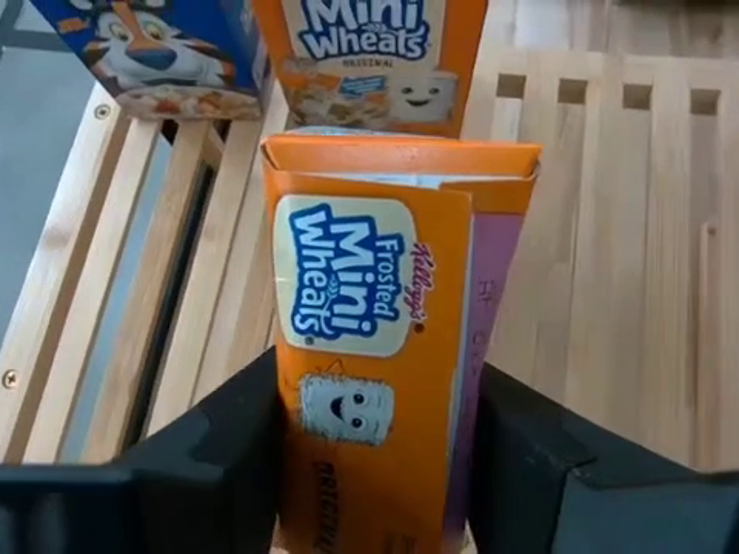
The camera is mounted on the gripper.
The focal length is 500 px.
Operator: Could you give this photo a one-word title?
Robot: Breakfast
Operator: Can you estimate how far the orange cereal box @ (371, 354) is from the spot at (17, 91)?
Robot: 192.7 centimeters.
Operator: Of the spot at (376, 388) and the spot at (17, 91), which one is farther from the camera?
Robot: The spot at (17, 91).
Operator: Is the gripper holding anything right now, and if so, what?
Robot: A Frosted Mini Wheats box
Operator: between the spot at (337, 285) and the spot at (582, 248) which is further from camera
Robot: The spot at (582, 248).
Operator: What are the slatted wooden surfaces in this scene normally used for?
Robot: They are normally used for setting or storing things on.
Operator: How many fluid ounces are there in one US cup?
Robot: 8 fluid ounces
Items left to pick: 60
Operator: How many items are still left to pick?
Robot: 60 items
Operator: Tell me the distance from the viewpoint to the orange cereal box @ (371, 354).
Robot: 7.0 centimeters.
